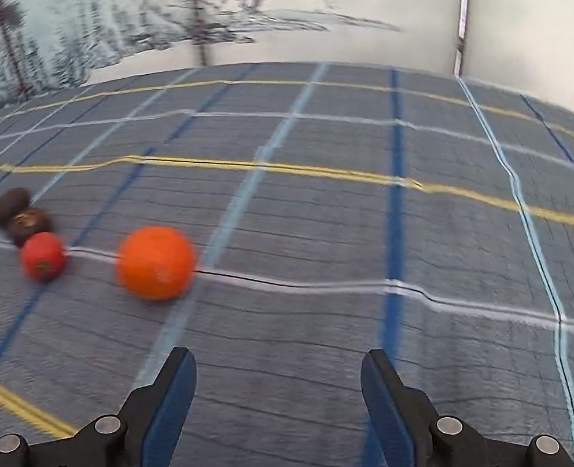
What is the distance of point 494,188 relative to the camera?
24.7 centimetres

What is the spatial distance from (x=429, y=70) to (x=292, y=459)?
2.163ft

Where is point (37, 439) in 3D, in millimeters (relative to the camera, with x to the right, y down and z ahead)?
(-120, 96, 118)

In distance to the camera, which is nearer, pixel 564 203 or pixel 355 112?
pixel 564 203

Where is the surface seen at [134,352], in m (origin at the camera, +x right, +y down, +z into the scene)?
(-0.076, 0.058, 0.158)

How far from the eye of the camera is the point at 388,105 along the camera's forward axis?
0.368 m

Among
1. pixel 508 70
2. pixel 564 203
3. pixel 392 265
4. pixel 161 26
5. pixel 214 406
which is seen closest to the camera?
pixel 214 406

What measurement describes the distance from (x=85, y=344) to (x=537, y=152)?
419 millimetres

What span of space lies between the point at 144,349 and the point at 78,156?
0.266 m

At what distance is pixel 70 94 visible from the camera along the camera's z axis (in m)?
0.542

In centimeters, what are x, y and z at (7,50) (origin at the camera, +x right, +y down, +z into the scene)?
(-68.0, -47.5, 58.9)

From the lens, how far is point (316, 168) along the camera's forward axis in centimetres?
26.9

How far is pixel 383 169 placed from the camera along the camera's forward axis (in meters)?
0.267

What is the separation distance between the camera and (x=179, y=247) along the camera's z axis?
17.4 cm

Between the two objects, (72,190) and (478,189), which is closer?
(478,189)

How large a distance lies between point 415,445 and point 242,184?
21.8 cm

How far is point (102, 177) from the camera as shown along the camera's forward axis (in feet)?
0.935

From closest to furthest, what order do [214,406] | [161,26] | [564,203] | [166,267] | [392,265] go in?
[214,406], [166,267], [392,265], [564,203], [161,26]

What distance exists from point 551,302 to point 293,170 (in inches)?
8.00

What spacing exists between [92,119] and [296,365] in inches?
16.79

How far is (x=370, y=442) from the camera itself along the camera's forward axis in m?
0.122

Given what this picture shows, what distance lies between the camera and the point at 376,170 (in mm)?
266

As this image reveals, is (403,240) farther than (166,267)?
Yes
